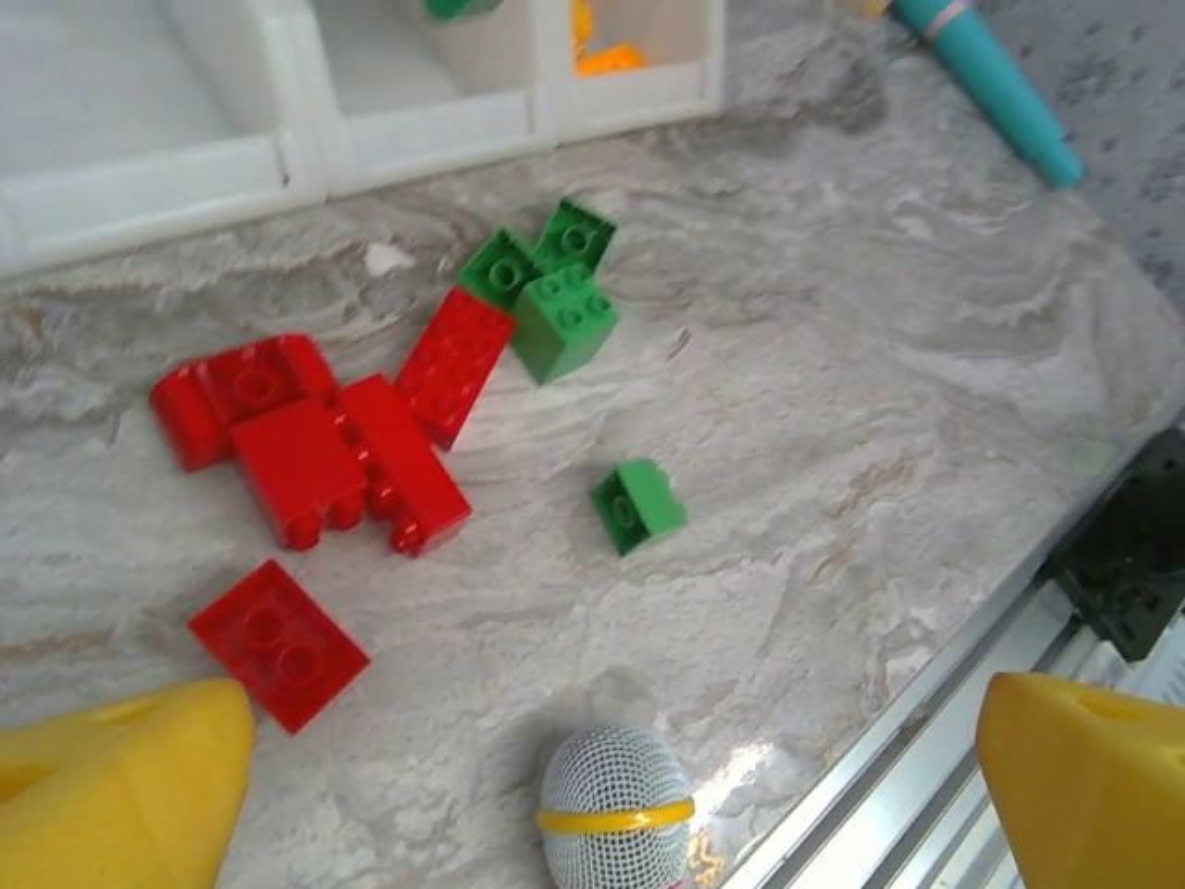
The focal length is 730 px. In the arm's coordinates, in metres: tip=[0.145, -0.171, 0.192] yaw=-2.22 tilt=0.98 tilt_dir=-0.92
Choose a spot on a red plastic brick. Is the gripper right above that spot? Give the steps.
Red plastic brick: at (265, 630)
Where the gripper would land: (411, 781)
Offset right in the image ≈ -0.054 m
Offset up in the image ≈ 0.042 m
Image right, in the arm's axes = (cos(yaw), sin(yaw)) = (cos(-2.22), sin(-2.22)) = (-0.605, -0.797)
Image up, in the arm's axes = (-sin(yaw), cos(yaw)) = (0.797, -0.605)
Move = offset right × image right + offset up × image up = -0.054 × (-0.605, -0.797) + 0.042 × (0.797, -0.605) = (0.066, 0.018) m
New position = tip + move = (0.145, -0.171) + (0.066, 0.018) = (0.211, -0.153) m
Length of the move = √(0.066² + 0.018²) = 0.068 m
Lined up (within 0.02 m)? 0.068 ≥ 0.02, so no
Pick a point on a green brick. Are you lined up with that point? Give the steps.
Green brick: at (565, 319)
Where the gripper would land: (411, 781)
Offset right in the image ≈ 0.035 m
Offset up in the image ≈ 0.172 m
Image right, in the arm's axes = (cos(yaw), sin(yaw)) = (cos(-2.22), sin(-2.22)) = (-0.605, -0.797)
Image up, in the arm's axes = (-sin(yaw), cos(yaw)) = (0.797, -0.605)
Move = offset right × image right + offset up × image up = 0.035 × (-0.605, -0.797) + 0.172 × (0.797, -0.605) = (0.116, -0.132) m
New position = tip + move = (0.145, -0.171) + (0.116, -0.132) = (0.261, -0.303) m
Length of the move = √(0.116² + (-0.132)²) = 0.176 m
Lined up (within 0.02 m)? 0.176 ≥ 0.02, so no
